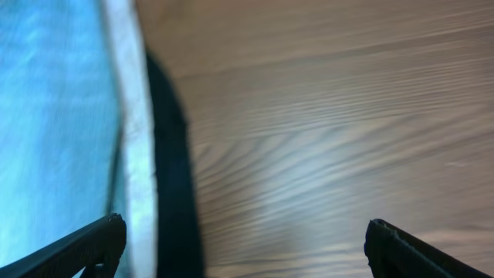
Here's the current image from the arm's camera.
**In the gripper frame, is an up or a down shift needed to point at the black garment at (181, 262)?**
down

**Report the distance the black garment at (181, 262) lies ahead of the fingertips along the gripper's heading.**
9.5 centimetres

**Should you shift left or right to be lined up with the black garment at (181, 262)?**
left

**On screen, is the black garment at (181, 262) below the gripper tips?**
yes

